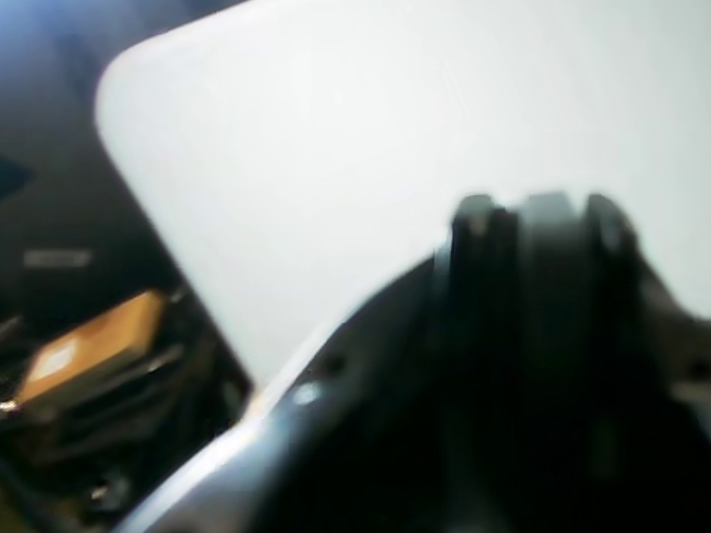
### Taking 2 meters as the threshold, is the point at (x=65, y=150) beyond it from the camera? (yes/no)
No

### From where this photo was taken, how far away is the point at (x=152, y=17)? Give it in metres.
1.73 meters

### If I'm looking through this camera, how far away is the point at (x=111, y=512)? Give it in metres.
0.99 meters

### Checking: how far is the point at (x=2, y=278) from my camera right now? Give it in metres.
1.22 meters

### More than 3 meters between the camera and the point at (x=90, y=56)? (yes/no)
No

